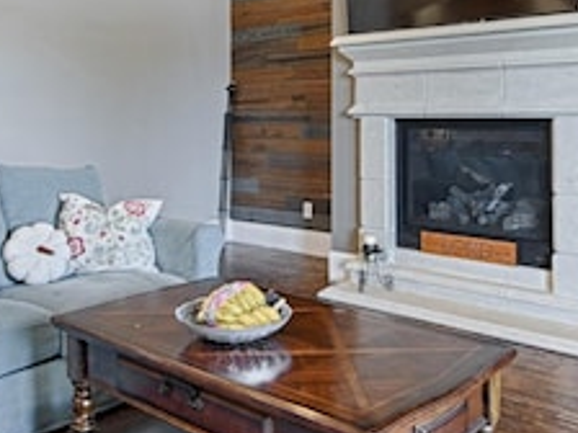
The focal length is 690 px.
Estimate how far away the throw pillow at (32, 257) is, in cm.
281.8
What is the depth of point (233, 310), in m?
1.82
